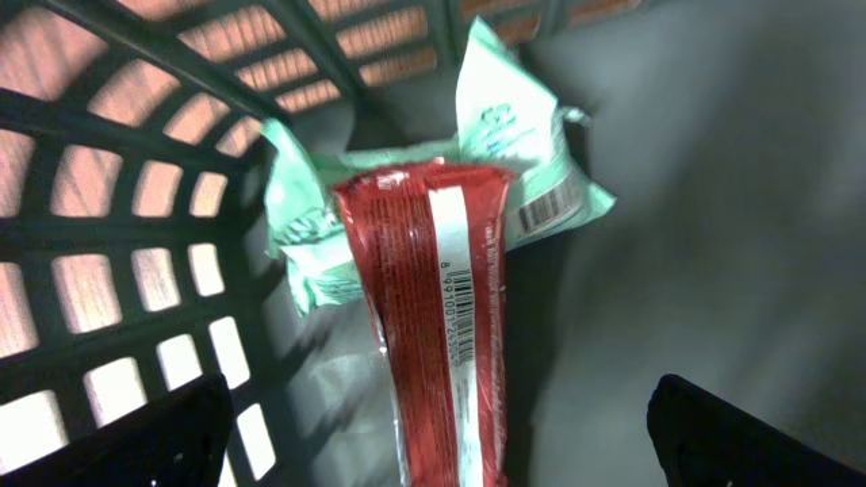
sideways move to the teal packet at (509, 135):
Right: 2.3 cm.
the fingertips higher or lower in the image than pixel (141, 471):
Higher.
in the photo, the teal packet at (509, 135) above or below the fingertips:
Above.
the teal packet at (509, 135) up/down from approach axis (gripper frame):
Up: 4.3 cm.
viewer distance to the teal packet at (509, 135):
13.6 cm.
